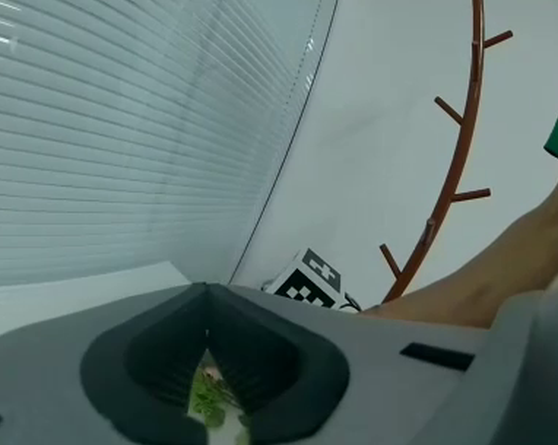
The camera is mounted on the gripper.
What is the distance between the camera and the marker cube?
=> Approximately 0.23 metres.
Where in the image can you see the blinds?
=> x=28, y=53
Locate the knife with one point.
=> I don't see any knife in this image.
